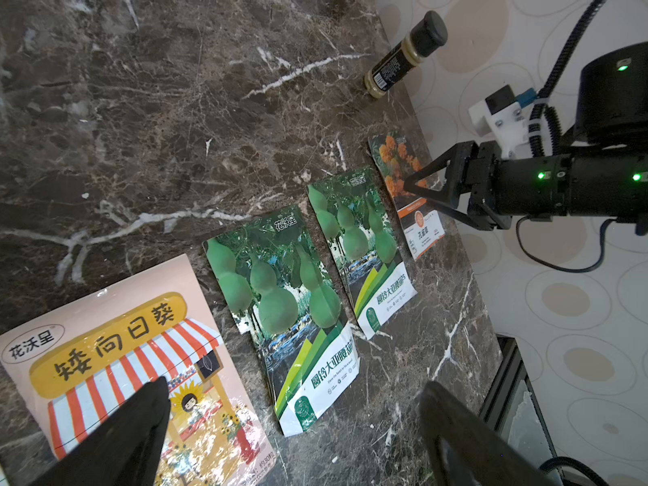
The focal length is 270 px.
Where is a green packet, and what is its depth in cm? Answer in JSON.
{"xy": [282, 299], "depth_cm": 24.8}
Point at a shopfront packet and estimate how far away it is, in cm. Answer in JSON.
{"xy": [139, 331], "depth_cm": 18.3}
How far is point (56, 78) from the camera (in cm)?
18.8
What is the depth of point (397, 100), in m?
0.453
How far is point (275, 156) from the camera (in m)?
0.285
